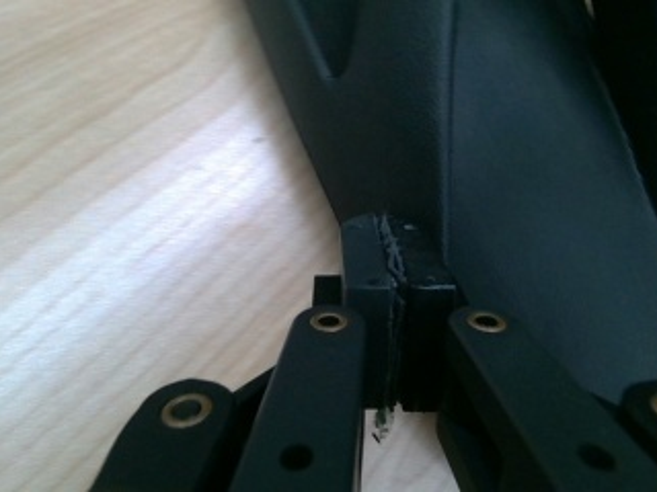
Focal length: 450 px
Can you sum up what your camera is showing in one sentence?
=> My black gripper fingers are in the foreground, with a large, dark, moulded-looking object just beyond them on a pale wood-grain surface.
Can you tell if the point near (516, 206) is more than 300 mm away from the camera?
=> nope
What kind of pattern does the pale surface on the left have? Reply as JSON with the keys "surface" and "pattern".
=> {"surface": "pale surface on the left", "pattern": "wood grain"}
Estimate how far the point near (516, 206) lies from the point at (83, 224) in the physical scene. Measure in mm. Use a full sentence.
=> The point at (83, 224) and the point near (516, 206) are 121 mm apart.
